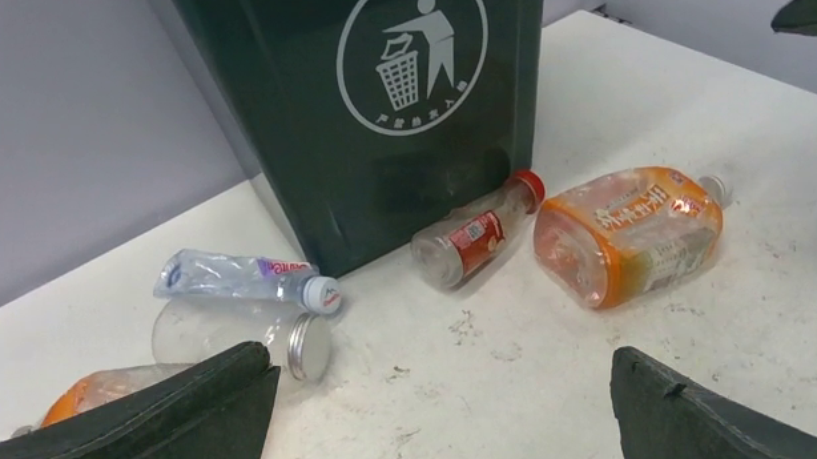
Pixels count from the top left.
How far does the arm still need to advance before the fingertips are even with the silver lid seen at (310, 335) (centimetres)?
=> 17.4
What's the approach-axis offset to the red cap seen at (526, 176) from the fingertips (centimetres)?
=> 36.2
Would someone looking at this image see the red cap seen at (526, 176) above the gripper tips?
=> yes
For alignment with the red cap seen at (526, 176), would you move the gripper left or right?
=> right
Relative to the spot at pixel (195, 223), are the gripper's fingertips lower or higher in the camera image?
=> lower
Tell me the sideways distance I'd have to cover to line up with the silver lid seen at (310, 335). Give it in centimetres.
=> 11.2 to the left
